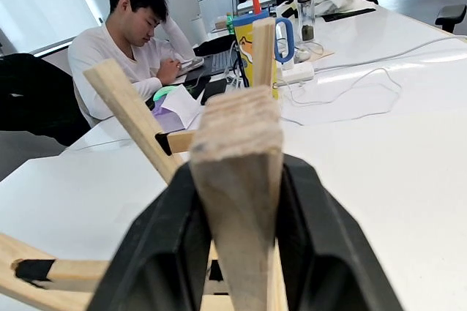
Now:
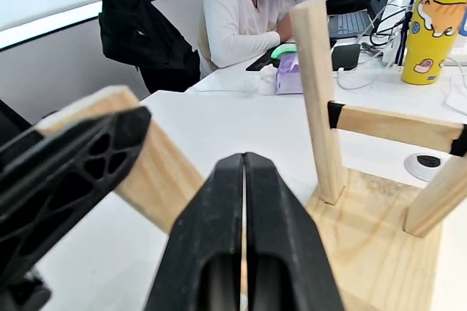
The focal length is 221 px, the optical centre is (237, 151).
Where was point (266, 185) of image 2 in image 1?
on the gripper
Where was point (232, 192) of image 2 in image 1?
on the gripper
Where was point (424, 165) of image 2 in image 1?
hidden
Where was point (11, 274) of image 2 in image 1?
on the gripper
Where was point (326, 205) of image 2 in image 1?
hidden
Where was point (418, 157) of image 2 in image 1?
hidden
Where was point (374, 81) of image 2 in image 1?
hidden
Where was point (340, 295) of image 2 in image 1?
on the gripper
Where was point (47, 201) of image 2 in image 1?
on the gripper
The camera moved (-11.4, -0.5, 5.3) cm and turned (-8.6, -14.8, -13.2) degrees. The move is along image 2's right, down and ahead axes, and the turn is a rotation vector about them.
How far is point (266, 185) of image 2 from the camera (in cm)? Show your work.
Match in image 1: it moves with the camera, so can't triangulate
Estimated depth ≈ 7.1 cm
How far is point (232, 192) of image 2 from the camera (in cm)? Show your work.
Match in image 1: it moves with the camera, so can't triangulate
Estimated depth ≈ 7.0 cm
